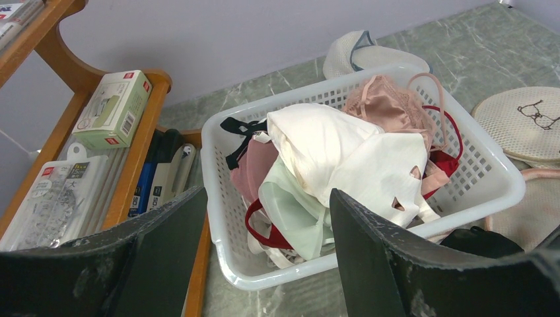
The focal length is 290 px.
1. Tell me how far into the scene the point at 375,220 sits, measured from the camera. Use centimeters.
Roughly 10 cm.
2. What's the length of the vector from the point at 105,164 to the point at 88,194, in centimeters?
Roughly 4 cm in a straight line.
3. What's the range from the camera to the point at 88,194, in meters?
Approximately 0.31 m.
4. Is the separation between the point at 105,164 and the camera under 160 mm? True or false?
False.
